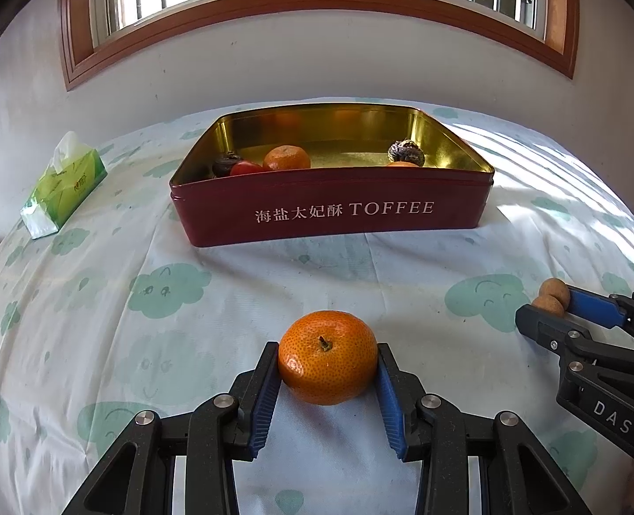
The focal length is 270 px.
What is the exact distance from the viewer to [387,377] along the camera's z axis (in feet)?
0.294

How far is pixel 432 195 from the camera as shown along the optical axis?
170 mm

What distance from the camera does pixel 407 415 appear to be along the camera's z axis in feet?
0.219

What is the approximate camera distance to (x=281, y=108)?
279 millimetres

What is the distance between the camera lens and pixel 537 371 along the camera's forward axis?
107 mm

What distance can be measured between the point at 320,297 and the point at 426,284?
2.57 inches

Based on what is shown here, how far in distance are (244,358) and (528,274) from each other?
0.663 feet

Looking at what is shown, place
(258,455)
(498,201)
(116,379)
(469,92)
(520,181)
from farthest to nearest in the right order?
(469,92)
(520,181)
(498,201)
(116,379)
(258,455)

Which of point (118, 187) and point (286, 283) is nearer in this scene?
point (286, 283)

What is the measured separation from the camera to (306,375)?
94 mm

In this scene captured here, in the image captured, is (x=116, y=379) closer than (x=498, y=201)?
Yes

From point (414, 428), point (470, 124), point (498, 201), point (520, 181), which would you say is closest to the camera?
point (414, 428)

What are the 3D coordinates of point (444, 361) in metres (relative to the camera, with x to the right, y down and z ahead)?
(0.065, 0.052, 0.120)

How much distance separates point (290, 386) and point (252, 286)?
2.93 inches

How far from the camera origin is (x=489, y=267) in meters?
0.164

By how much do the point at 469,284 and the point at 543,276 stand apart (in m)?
0.077

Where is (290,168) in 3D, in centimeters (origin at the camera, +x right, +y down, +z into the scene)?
(-2.2, -7.5, 21.8)

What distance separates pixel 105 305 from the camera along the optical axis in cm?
15.1

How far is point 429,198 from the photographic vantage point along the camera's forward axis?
6.74 inches

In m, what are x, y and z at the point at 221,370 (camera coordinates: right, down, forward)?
(-0.048, 0.056, 0.122)

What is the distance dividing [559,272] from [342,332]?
19.9 cm

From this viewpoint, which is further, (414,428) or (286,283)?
(286,283)

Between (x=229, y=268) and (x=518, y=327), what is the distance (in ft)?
0.615
